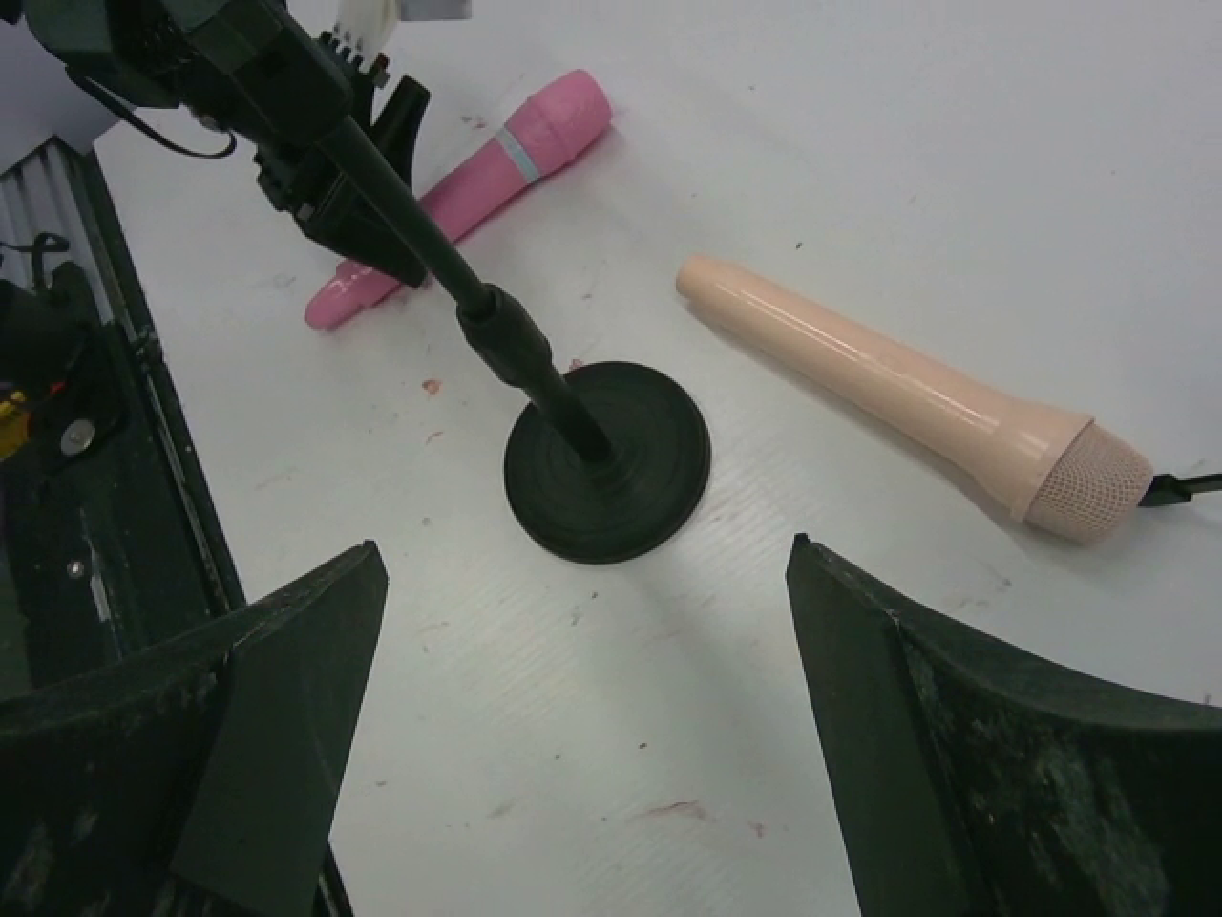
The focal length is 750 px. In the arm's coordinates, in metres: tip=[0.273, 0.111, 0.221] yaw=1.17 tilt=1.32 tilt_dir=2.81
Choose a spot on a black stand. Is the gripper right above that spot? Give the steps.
Black stand: pixel (608, 444)
Spot straight below the gripper: (737, 697)
Gap right in the picture ≈ -0.052 m
Gap up in the picture ≈ 0.122 m
Picture right, in the arm's axes = (cos(yaw), sin(yaw)) = (cos(1.17), sin(1.17)) = (0.390, 0.921)
Picture up, in the arm's axes = (-sin(yaw), cos(yaw)) = (-0.921, 0.390)
Move = gap right × picture right + gap up × picture up = -0.052 × (0.390, 0.921) + 0.122 × (-0.921, 0.390) = (-0.133, 0.000) m
New position = tip + move = (0.273, 0.111) + (-0.133, 0.000) = (0.140, 0.111) m
Distance to move = √((-0.133)² + 0.000²) = 0.133 m
Lined up (within 0.02 m)? 0.133 ≥ 0.02, so no
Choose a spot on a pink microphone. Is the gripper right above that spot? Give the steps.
Pink microphone: pixel (562, 119)
Spot straight below the gripper: (737, 697)
Gap right in the picture ≈ -0.074 m
Gap up in the picture ≈ 0.338 m
Picture right, in the arm's axes = (cos(yaw), sin(yaw)) = (cos(1.17), sin(1.17)) = (0.390, 0.921)
Picture up, in the arm's axes = (-sin(yaw), cos(yaw)) = (-0.921, 0.390)
Move = gap right × picture right + gap up × picture up = -0.074 × (0.390, 0.921) + 0.338 × (-0.921, 0.390) = (-0.340, 0.064) m
New position = tip + move = (0.273, 0.111) + (-0.340, 0.064) = (-0.067, 0.175) m
Distance to move = √((-0.340)² + 0.064²) = 0.346 m
Lined up (within 0.02 m)? 0.346 ≥ 0.02, so no
